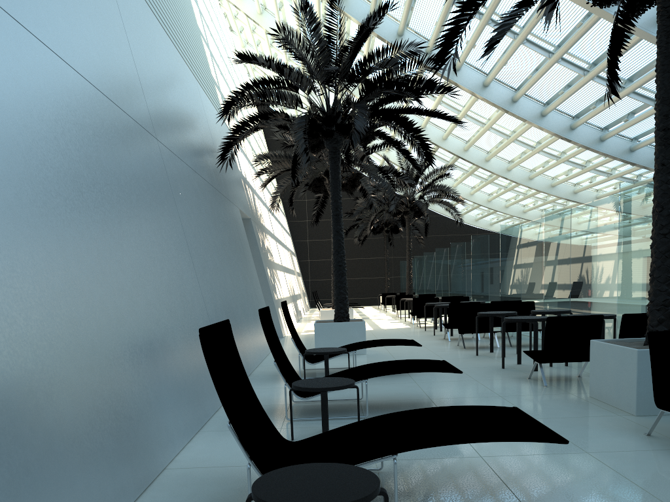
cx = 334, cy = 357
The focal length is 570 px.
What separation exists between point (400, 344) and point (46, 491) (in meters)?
6.19

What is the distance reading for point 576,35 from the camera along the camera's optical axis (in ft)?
40.7

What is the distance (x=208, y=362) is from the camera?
3.12 m

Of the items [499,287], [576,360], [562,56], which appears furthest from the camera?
[499,287]

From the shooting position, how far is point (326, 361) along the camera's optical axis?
288 inches

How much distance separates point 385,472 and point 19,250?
2.72 m

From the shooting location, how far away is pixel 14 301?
2938 millimetres

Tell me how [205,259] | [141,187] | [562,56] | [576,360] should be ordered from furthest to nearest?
[562,56] > [205,259] > [576,360] > [141,187]

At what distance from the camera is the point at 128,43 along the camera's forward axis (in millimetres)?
6786

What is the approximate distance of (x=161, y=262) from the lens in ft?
18.9

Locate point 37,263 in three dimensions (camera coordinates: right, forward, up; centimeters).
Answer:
(-171, 327, 54)

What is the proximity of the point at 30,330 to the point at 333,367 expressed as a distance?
22.2 ft

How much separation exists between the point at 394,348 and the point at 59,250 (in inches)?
354

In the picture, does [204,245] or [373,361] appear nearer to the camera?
[204,245]

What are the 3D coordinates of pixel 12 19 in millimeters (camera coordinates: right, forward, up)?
(-2140, 3789, 2241)

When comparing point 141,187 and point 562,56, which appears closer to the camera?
point 141,187

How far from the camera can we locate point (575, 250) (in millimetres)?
10683

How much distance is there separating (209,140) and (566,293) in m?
7.61

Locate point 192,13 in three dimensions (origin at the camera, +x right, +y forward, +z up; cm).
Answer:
(-352, 1412, 851)

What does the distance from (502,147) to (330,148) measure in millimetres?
11852

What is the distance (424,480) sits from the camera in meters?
3.92

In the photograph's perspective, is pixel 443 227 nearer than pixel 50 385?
No

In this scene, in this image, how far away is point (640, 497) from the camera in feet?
11.4
